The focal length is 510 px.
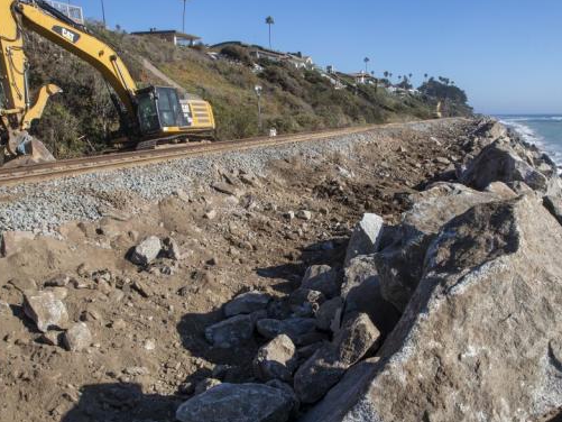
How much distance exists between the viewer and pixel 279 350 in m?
4.41

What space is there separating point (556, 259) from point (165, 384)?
3.36 m

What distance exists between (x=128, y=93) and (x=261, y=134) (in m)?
8.25

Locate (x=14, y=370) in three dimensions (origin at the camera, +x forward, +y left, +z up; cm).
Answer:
(435, 215, -131)

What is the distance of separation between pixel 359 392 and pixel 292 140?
14.0 m

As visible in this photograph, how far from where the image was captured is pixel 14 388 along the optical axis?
4.21 meters

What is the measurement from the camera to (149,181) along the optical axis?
8.47 meters

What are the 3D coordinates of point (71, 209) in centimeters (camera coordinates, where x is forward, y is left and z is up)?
(686, 266, 1)

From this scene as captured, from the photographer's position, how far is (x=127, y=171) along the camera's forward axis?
888cm

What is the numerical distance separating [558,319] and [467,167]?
12.0m

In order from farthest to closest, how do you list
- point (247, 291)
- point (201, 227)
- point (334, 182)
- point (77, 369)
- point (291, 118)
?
point (291, 118)
point (334, 182)
point (201, 227)
point (247, 291)
point (77, 369)

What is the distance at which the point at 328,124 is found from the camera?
31.9m

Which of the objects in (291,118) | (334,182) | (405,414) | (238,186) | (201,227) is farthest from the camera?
(291,118)

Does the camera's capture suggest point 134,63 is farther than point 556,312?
Yes

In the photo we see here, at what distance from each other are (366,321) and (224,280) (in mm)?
2946

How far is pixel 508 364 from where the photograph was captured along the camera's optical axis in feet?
7.99

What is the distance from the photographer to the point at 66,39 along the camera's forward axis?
38.4 feet

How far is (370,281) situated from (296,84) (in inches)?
1649

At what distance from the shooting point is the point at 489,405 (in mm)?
2336

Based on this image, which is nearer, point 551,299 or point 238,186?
point 551,299

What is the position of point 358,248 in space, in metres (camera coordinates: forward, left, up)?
(6.13, -0.95, -0.46)

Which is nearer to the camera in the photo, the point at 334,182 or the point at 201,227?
the point at 201,227

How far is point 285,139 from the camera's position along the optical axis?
53.5ft
